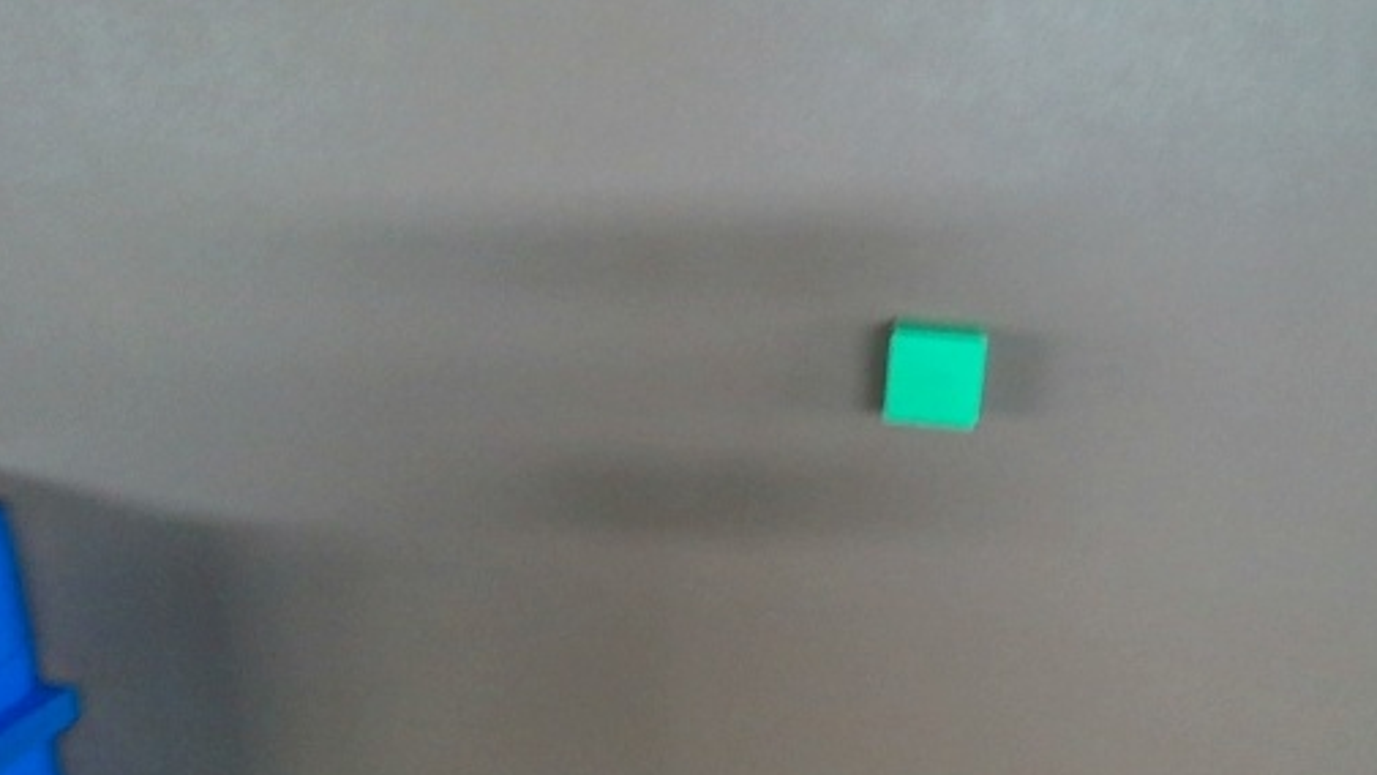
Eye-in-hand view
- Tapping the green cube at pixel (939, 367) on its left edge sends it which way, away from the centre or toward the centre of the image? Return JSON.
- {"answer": "away from the centre"}
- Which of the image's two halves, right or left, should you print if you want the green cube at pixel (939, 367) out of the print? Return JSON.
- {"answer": "left"}
